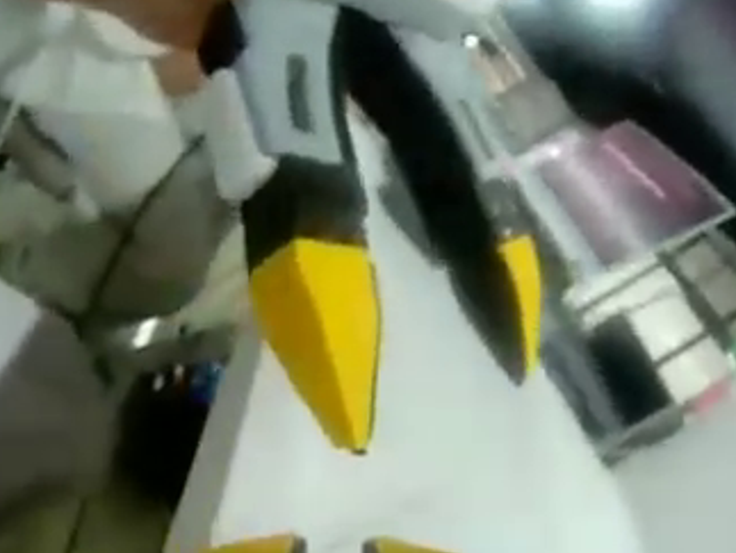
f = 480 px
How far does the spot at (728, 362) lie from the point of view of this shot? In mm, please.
2936 mm
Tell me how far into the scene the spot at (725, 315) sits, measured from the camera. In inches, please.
124.4 in
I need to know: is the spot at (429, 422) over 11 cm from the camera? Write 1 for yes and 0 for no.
1
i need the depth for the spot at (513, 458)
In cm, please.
35.8 cm
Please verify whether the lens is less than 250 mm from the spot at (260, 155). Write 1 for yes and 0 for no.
1
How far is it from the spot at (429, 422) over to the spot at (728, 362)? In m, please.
3.885 m
